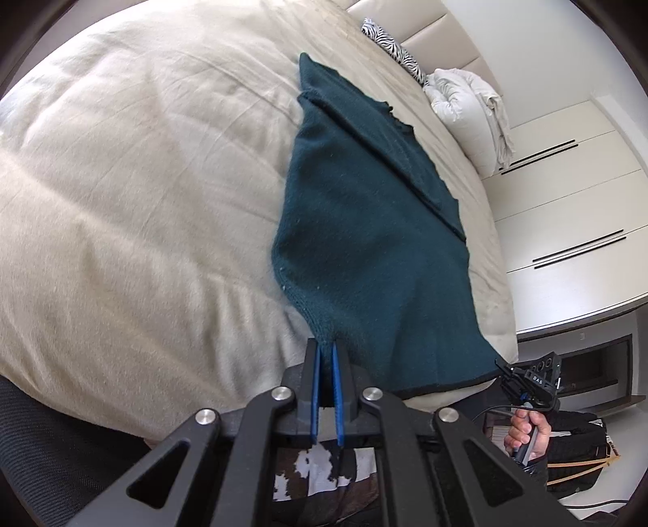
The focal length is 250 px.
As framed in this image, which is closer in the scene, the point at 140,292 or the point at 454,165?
the point at 140,292

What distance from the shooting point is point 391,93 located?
576mm

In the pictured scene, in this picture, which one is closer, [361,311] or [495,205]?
[361,311]

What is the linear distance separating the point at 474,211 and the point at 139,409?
38.89 inches

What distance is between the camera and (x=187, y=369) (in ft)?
0.379

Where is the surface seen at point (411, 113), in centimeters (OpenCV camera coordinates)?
(28.1, -53.8, 63.3)

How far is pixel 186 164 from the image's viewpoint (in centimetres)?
13.9

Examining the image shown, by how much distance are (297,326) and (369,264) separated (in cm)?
9.6

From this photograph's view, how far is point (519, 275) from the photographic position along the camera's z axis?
1.533 meters

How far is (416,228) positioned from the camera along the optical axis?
342 mm

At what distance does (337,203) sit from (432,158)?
0.528 m

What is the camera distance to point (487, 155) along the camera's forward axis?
1130 millimetres

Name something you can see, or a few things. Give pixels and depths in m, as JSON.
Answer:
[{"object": "dark teal knit garment", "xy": [364, 226], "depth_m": 0.247}, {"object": "bed", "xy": [134, 194], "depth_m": 0.112}]

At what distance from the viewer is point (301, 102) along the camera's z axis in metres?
0.238

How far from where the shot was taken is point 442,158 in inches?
26.85

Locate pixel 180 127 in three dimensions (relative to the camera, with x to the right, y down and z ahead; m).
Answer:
(-0.109, -0.116, 0.138)

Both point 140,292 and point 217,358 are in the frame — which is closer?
point 140,292

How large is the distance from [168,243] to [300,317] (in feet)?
0.334
